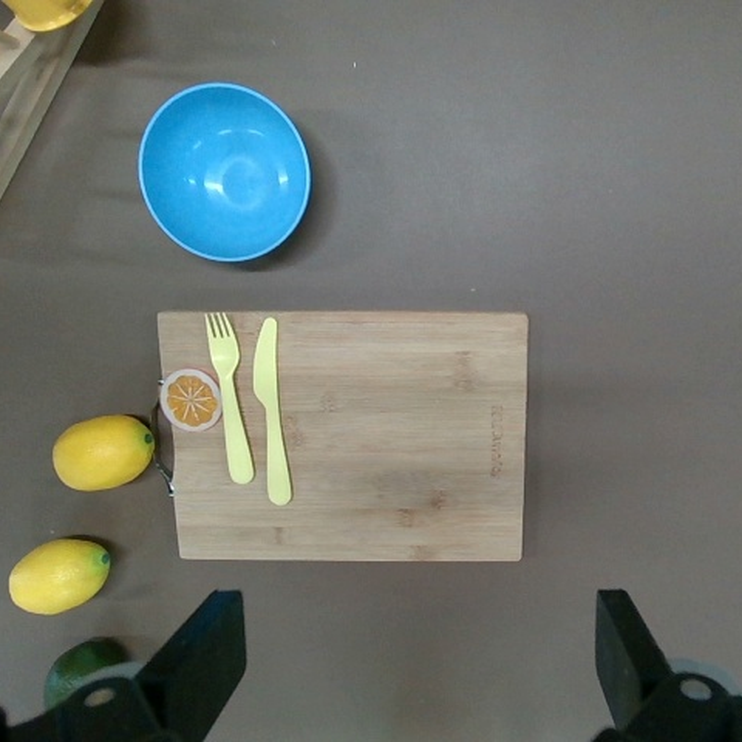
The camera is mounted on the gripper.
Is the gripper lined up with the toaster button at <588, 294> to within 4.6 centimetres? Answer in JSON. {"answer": null}
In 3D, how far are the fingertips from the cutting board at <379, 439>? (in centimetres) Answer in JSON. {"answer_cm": 39.1}
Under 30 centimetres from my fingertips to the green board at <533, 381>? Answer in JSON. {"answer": null}
